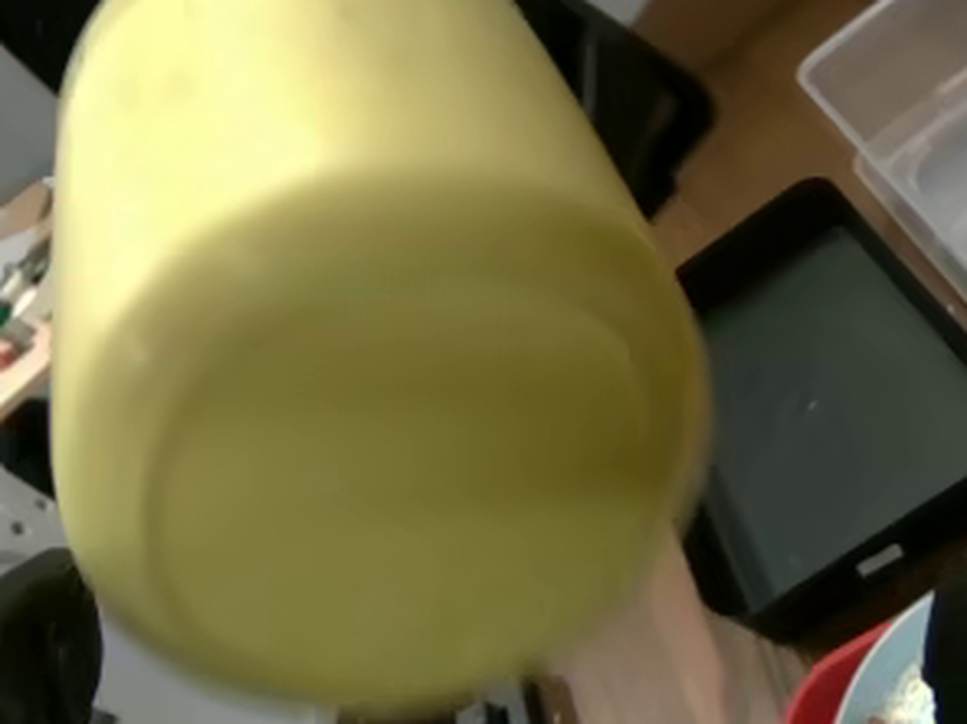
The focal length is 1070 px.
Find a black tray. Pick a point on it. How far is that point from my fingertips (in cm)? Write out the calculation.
Where the fingertips would meet: pixel (512, 603), depth ≈ 9.5 cm
Black tray: pixel (876, 457), depth ≈ 56.9 cm
Ahead = object depth − fingertip depth = 56.9 − 9.5 = 47.4 cm
Right of the fingertips ≈ 19.4 cm
Down from the fingertips ≈ 9.6 cm
Distance = √(ahead² + right² + down²) = √(47.4² + 19.4² + 9.6²) = 52.1 cm
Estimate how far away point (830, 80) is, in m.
0.69
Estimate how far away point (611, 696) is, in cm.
57.6
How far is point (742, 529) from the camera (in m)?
0.59
